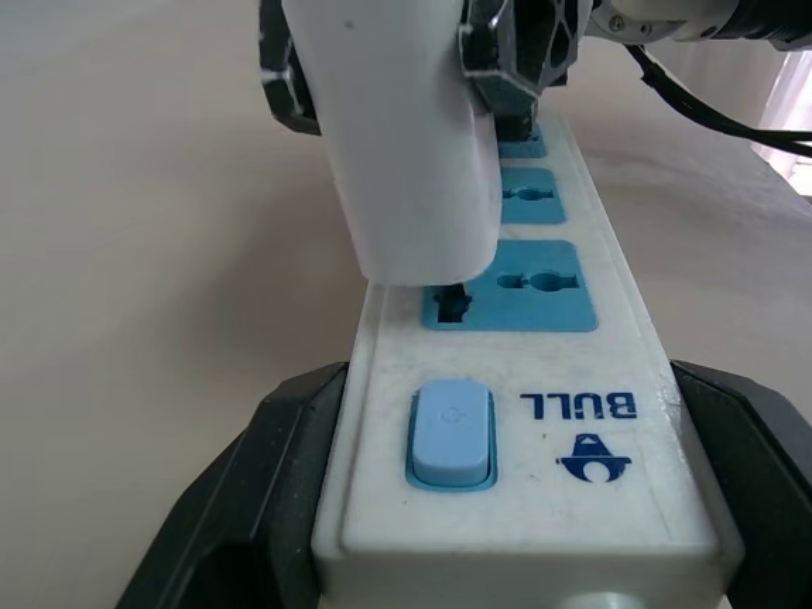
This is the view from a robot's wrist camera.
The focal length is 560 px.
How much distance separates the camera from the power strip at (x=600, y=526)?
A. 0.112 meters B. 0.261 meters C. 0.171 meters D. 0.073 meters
D. 0.073 meters
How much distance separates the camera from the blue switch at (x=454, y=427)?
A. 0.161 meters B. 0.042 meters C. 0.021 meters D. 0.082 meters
D. 0.082 meters
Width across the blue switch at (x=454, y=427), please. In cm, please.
1.2 centimeters
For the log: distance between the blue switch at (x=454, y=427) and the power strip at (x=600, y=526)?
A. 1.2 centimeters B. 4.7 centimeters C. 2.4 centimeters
C. 2.4 centimeters
